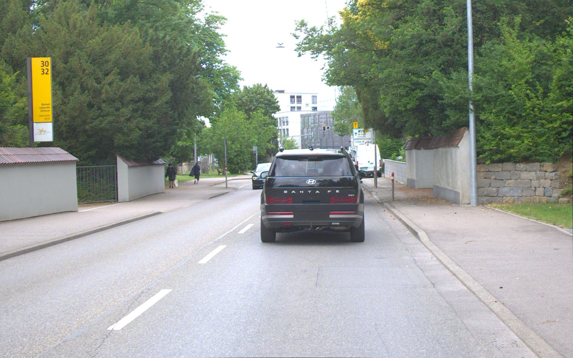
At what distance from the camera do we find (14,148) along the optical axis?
31.6 m

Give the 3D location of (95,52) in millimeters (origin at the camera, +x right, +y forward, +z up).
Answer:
(-7930, 42790, 5124)

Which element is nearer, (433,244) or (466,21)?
(433,244)

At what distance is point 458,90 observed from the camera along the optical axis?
1134 inches

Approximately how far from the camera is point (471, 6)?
28.6 m

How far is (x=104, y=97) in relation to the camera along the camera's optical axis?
42172 mm

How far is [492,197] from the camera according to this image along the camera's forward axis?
28.8 metres

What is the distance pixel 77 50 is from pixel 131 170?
17.7 ft

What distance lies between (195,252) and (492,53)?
15214 millimetres

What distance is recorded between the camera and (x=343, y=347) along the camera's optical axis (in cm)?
854

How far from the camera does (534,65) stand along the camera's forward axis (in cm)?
2747

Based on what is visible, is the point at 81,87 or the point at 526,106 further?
the point at 81,87

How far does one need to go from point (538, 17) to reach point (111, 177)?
763 inches

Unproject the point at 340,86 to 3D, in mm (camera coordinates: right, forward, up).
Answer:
(1956, 35743, 3096)

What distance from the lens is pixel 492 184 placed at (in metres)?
28.8

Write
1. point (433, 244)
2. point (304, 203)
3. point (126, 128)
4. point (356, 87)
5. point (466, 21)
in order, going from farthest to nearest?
point (126, 128) > point (356, 87) > point (466, 21) > point (433, 244) > point (304, 203)

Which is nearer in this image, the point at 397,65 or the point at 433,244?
the point at 433,244

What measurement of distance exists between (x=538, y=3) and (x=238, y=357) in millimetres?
27174

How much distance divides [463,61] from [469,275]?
1772 centimetres

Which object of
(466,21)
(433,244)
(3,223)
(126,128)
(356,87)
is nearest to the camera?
(433,244)

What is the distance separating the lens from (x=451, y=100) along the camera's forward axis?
96.9 ft

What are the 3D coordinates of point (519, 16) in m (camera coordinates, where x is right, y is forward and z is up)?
(7.03, 30.62, 4.72)

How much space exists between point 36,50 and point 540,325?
37.6 m
